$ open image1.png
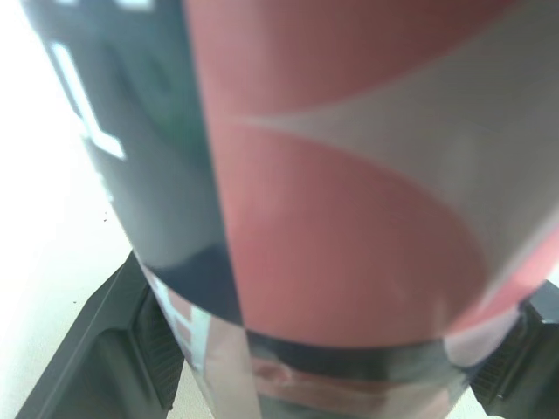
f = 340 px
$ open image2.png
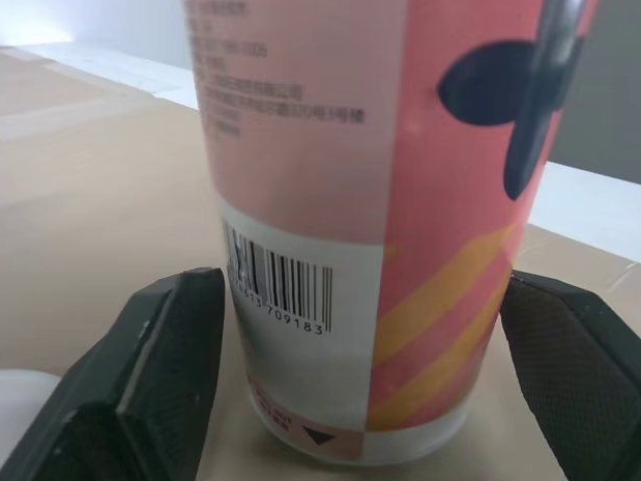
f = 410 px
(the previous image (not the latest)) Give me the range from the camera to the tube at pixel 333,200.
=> 0.045 m
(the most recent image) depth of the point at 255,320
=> 0.076 m
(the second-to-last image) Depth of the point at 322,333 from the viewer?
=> 0.056 m
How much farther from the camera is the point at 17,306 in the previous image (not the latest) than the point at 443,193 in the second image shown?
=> 0.052 m
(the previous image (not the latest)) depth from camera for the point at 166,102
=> 0.043 m
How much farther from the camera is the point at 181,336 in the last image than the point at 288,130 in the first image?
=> 0.029 m
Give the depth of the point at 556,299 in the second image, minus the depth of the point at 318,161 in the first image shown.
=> 0.031 m
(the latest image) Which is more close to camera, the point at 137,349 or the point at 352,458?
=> The point at 137,349
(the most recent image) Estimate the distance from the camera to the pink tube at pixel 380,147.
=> 0.052 m
